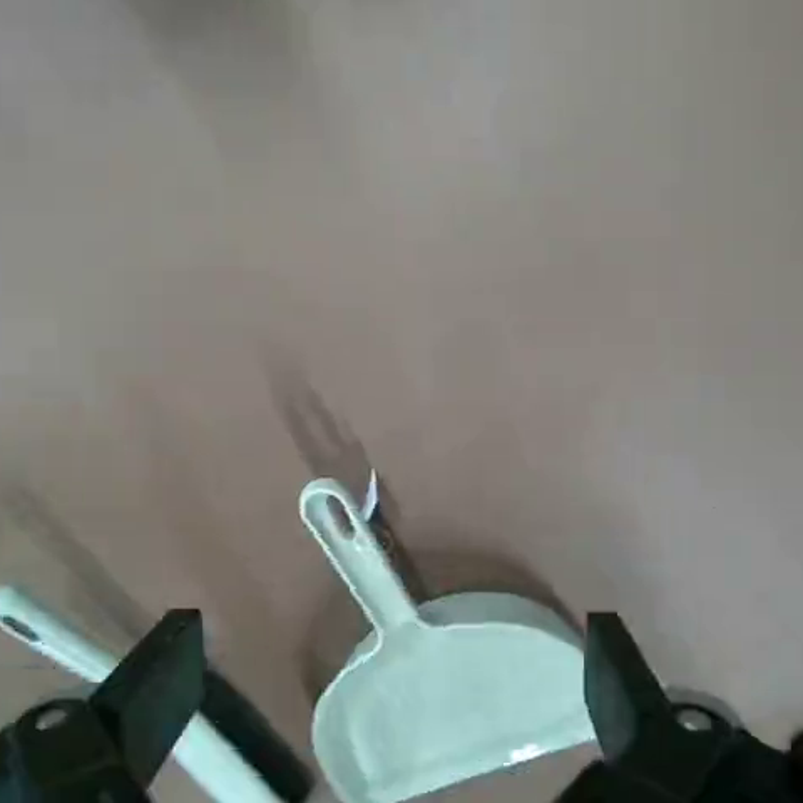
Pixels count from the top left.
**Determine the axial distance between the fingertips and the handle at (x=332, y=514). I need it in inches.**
9.8

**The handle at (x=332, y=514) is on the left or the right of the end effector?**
left

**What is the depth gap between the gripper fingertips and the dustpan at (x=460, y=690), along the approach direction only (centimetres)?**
32.3

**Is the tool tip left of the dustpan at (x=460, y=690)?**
Yep

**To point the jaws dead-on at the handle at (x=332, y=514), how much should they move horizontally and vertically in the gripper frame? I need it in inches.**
left by 2.3; down by 1.8

